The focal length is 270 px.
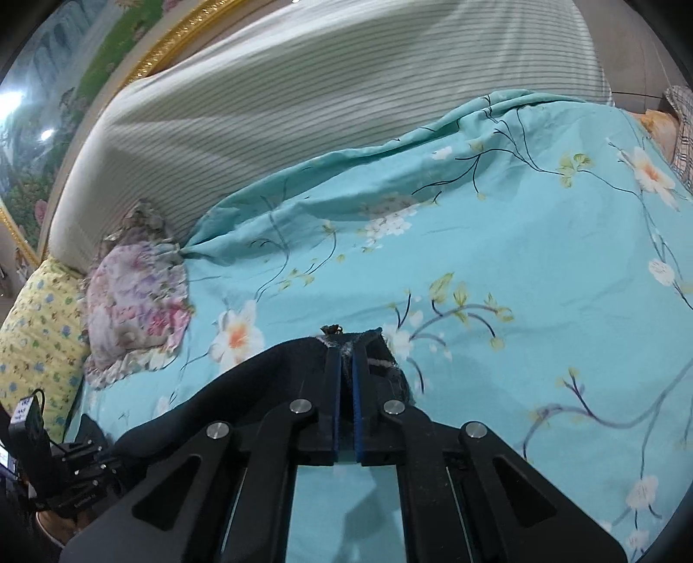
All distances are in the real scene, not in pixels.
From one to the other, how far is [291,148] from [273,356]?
29.7 centimetres

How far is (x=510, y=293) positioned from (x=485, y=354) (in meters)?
0.05

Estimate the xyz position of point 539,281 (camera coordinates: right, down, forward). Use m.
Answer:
(0.143, -0.004, 0.156)

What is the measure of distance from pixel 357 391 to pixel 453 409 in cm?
9.2

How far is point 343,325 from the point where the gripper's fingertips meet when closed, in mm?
97

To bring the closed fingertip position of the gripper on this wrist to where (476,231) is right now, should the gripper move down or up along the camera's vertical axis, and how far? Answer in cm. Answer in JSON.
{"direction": "up", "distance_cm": 8.7}

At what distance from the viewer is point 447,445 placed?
0.07 meters

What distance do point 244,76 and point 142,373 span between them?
0.50 m

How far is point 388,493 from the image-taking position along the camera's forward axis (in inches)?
4.97

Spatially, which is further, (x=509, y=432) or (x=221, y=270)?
(x=221, y=270)

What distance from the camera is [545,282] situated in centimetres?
15.3

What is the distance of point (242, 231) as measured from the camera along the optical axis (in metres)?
0.35

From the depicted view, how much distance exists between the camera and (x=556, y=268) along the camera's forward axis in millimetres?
153

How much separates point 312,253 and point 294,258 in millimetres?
26

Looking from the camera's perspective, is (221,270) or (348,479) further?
(221,270)

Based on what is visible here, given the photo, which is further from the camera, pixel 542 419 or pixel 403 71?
pixel 403 71

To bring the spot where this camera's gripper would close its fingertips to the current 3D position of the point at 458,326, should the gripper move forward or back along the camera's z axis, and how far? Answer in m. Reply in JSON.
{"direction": "forward", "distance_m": 0.042}

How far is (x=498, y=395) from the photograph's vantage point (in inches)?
5.21

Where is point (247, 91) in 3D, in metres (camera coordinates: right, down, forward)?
(-0.132, -0.267, 0.276)

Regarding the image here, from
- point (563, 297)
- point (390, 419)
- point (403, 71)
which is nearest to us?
point (390, 419)

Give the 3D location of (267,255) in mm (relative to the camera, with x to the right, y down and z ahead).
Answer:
(-104, -41, 350)

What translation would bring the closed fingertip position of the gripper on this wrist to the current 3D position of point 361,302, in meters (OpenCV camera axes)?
(0.013, -0.022, 0.101)

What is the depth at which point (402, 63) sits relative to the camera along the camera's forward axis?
0.26 meters

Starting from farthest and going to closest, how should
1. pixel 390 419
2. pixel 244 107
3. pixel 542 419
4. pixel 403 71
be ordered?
pixel 244 107
pixel 403 71
pixel 542 419
pixel 390 419

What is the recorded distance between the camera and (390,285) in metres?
0.22

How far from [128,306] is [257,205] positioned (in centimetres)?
30.0

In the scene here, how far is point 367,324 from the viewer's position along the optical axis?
212 mm
